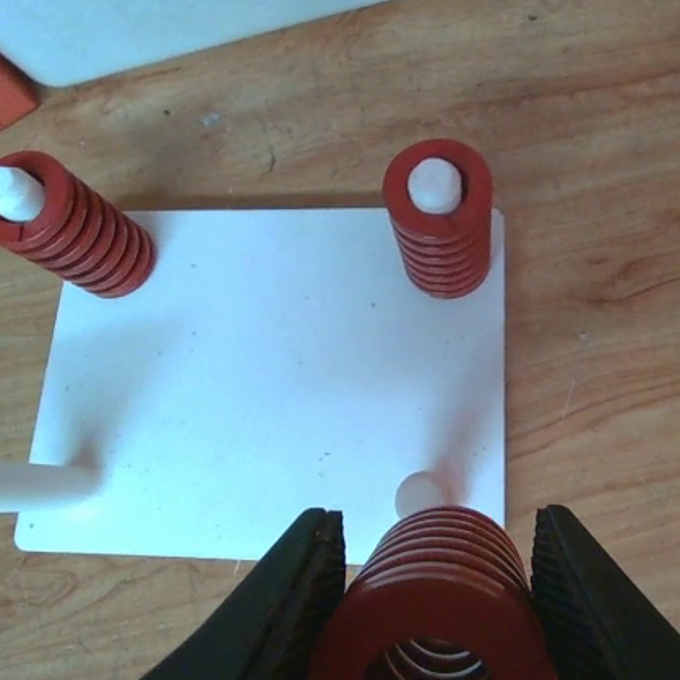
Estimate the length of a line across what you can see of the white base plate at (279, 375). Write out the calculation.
Real span: about 15.8 cm
Edge pixels: (44, 387), (503, 387)
Apparent span = 503 - 44 = 459 px
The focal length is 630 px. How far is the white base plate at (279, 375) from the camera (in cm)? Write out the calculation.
Depth = focal length * real span / apparent span = 630 * 15.8 / 459 = 21.7 cm
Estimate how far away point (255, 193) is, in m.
0.25
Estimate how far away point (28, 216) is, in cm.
17.7
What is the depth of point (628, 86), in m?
0.25
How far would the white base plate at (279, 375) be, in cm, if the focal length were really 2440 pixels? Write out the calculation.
Depth = focal length * real span / apparent span = 2440 * 15.8 / 459 = 84.0 cm
